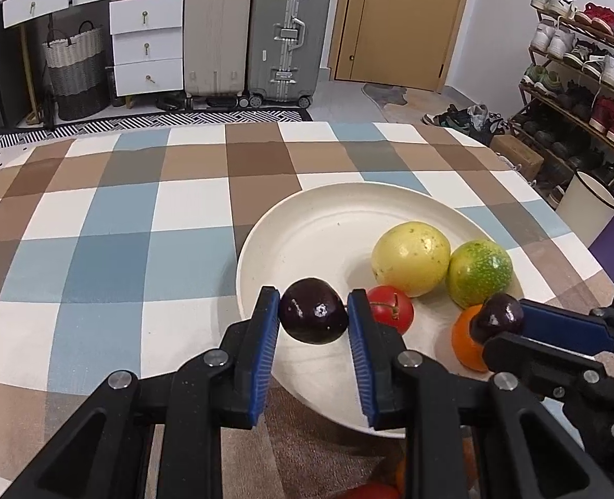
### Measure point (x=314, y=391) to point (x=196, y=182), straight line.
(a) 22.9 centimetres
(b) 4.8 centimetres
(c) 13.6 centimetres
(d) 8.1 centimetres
(a) 22.9 centimetres

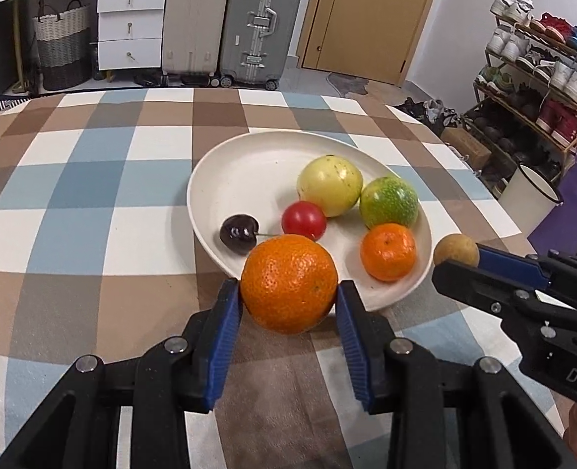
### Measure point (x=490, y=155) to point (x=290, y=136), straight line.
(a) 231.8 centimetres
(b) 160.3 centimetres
(b) 160.3 centimetres

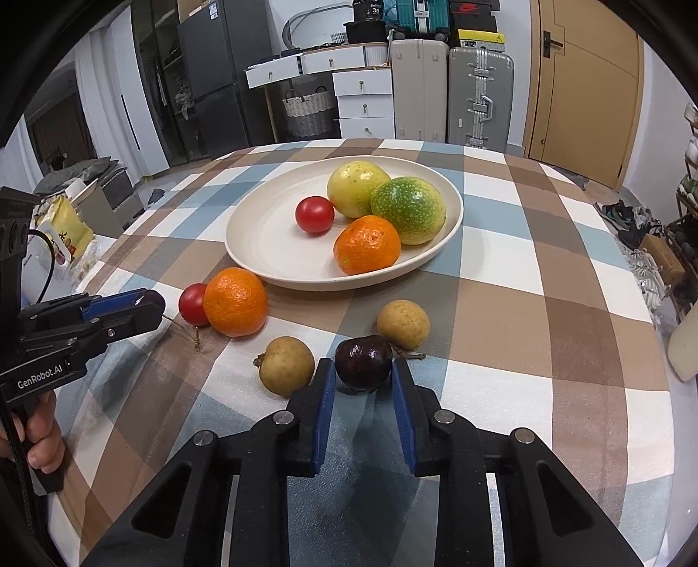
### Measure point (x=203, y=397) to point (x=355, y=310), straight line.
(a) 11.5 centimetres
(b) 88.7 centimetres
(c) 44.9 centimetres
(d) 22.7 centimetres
(a) 11.5 centimetres

